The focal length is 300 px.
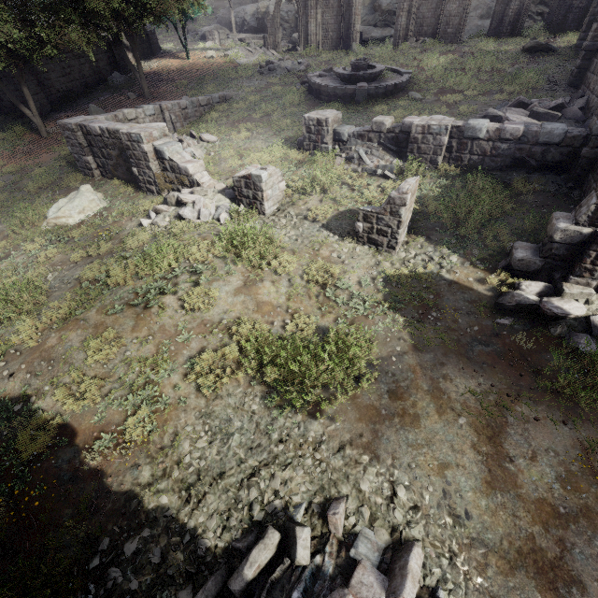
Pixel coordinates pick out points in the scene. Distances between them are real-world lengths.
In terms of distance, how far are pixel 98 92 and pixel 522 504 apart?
110 ft

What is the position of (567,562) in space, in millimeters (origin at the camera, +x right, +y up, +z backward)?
(3829, -3762, -4262)

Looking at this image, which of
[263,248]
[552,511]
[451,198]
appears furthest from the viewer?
[451,198]

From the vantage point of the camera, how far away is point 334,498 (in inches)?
198

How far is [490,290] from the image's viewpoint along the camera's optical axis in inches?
308

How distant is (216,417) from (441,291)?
6376 millimetres

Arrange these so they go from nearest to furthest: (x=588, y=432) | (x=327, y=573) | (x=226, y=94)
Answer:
1. (x=327, y=573)
2. (x=588, y=432)
3. (x=226, y=94)

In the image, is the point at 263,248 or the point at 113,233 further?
the point at 113,233

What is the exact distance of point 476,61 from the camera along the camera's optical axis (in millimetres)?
18328

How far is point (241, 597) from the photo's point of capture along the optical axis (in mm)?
4191

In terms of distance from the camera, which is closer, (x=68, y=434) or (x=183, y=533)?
(x=183, y=533)

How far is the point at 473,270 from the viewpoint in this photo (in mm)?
8258

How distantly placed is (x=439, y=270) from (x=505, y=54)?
20.6 meters

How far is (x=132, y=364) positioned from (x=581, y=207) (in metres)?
10.6

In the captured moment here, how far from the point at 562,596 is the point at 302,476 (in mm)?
3827

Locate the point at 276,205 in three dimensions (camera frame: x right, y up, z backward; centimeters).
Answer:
(-83, 342, -1089)

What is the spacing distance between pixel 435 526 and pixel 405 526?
1.55 ft

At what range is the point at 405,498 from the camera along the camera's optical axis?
496cm

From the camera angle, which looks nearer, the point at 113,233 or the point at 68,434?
the point at 68,434

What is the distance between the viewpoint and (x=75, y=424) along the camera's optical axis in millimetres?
5785

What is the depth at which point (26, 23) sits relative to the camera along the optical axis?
15.9m

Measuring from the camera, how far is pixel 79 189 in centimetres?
1274

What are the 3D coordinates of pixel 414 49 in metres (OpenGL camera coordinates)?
(8.70, 18.76, -22.53)
